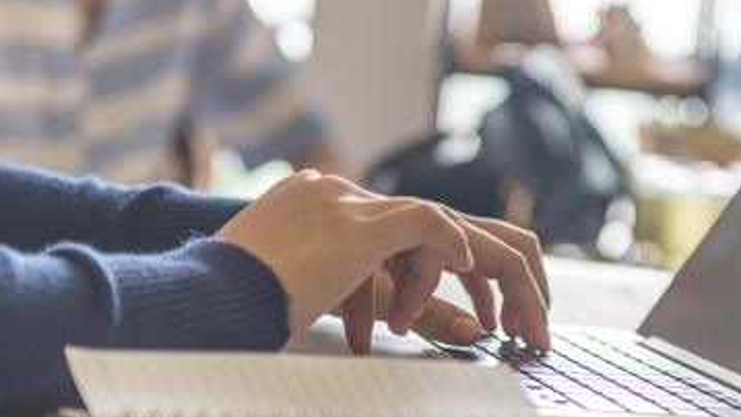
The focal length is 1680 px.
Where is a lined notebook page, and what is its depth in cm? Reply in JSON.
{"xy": [302, 393], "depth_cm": 62.7}
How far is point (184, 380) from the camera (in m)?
0.615
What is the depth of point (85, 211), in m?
0.866
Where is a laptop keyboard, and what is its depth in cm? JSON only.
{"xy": [618, 382], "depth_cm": 74.0}
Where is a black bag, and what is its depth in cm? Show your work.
Location: (519, 157)
Edge pixels: (368, 176), (607, 149)
Apparent span = sqrt((607 - 368)**2 + (176 - 149)**2) = 241 px
True span ~ 26.0 cm
Depth = focal length * true span / apparent span = 1680 * 26.0 / 241 = 181.2 cm
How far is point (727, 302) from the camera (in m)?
0.848
